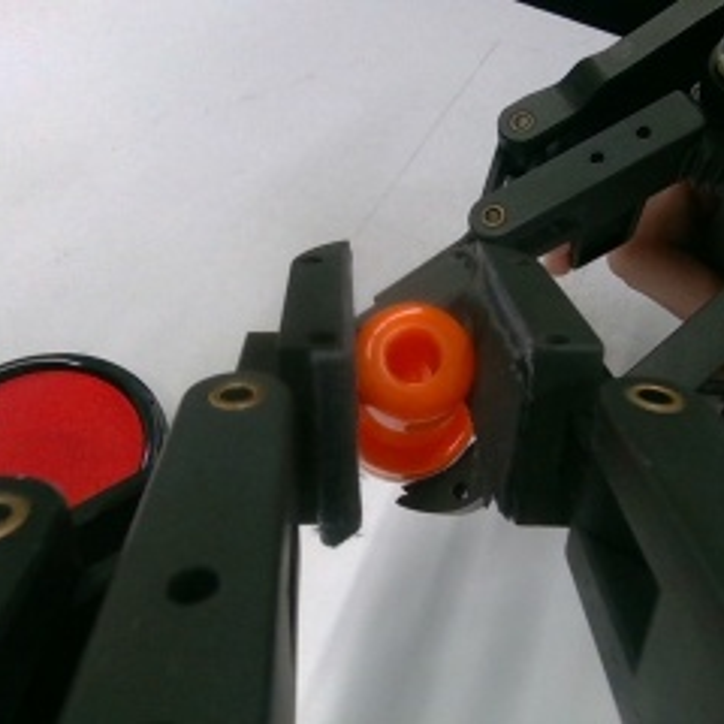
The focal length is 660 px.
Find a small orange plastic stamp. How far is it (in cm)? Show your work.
Pixel: (414, 360)
Opposite edges: (414, 303), (414, 478)
Apparent size = 478 − 303 = 175 px
True size ≈ 2.8 cm
Depth = focal length × true size ÷ apparent size = 660 × 2.8 ÷ 175 = 10.6 cm
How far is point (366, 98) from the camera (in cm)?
33.4
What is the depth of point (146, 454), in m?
0.185
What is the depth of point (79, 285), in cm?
23.4
